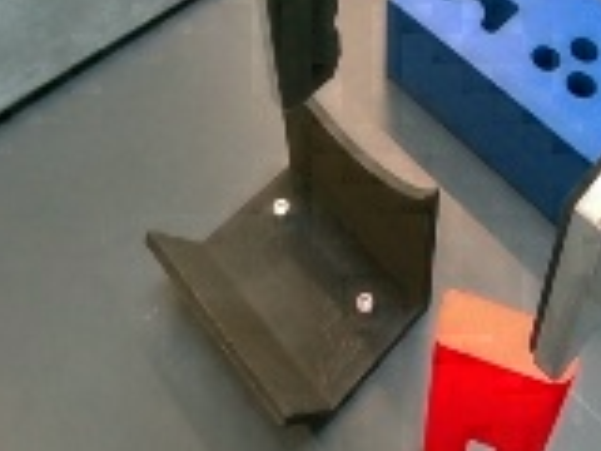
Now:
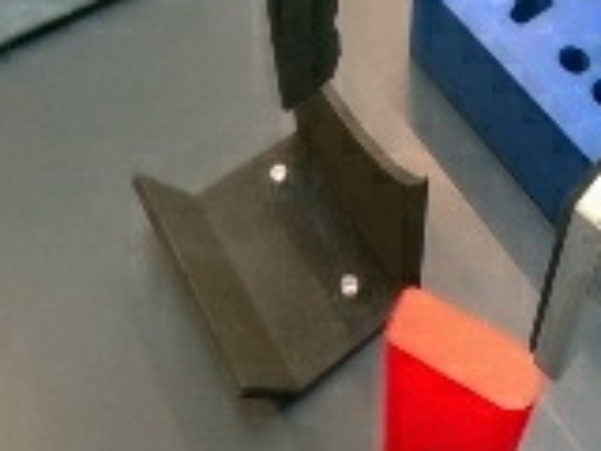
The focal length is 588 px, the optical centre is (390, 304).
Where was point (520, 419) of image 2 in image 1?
[560, 393]
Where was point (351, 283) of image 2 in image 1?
[366, 301]
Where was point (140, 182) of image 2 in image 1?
[153, 238]
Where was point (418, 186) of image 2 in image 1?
[429, 197]
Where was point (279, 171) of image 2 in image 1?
[281, 205]
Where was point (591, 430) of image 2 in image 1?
out of view
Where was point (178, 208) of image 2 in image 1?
[191, 257]
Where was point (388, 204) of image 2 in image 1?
[397, 219]
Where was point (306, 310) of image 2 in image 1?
[326, 333]
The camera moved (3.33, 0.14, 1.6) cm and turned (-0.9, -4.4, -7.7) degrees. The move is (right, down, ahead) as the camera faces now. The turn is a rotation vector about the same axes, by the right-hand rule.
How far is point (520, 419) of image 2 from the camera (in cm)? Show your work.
Match in image 1: (560, 393)
Lens distortion: small, but non-square pixels can throw off triangulation
Depth by eye ≈ 19.3 cm
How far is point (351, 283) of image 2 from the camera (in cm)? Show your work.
Match in image 1: (366, 301)
Lens distortion: small
Corrected for the turn = (366, 301) rotated by (0.9, 4.4, 7.7) degrees = (412, 292)
Disparity in x = 412 - 351 = 61 px
Pixels from centre = 412 - 390 = 22 px
Depth = (focal length · move right - pixels from centre · move ahead) / disparity = (588 · 3.33 - 22 · 1.6) / 61 = (1958.04 - 35.2) / 61 = 1922.84 / 61 = 31.5 cm
